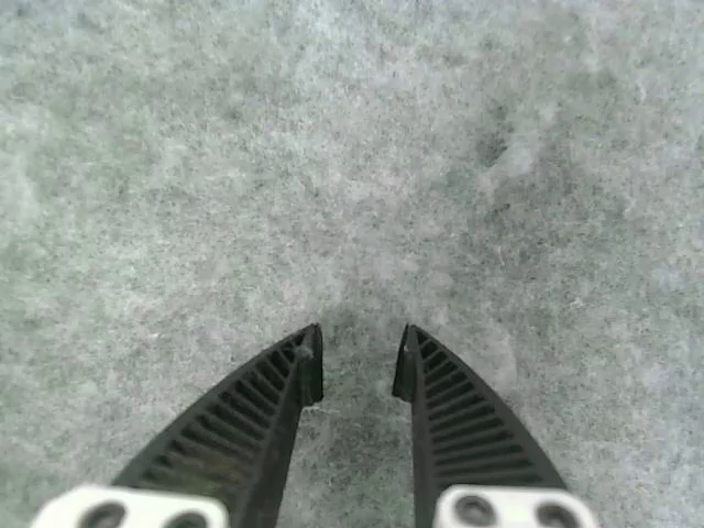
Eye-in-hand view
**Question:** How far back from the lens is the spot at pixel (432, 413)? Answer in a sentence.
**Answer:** The estimated depth of the spot at pixel (432, 413) from the camera is 0.095 metres.

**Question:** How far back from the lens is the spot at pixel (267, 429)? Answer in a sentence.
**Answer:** The estimated depth of the spot at pixel (267, 429) from the camera is 0.093 metres.

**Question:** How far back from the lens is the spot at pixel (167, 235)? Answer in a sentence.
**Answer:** The estimated depth of the spot at pixel (167, 235) from the camera is 0.132 metres.

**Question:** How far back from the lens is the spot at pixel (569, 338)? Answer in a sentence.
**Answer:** The estimated depth of the spot at pixel (569, 338) from the camera is 0.144 metres.

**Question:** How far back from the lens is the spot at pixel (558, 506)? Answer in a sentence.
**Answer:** The estimated depth of the spot at pixel (558, 506) from the camera is 0.071 metres.

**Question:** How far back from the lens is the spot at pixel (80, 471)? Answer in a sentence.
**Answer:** The estimated depth of the spot at pixel (80, 471) from the camera is 0.123 metres.

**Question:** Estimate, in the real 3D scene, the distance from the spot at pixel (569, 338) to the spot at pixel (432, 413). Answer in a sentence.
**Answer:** The estimated distance from the spot at pixel (432, 413) to the spot at pixel (569, 338) is 0.068 metres.

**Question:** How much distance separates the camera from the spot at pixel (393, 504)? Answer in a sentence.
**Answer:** In this image, the depth of the spot at pixel (393, 504) is roughly 0.132 metres.

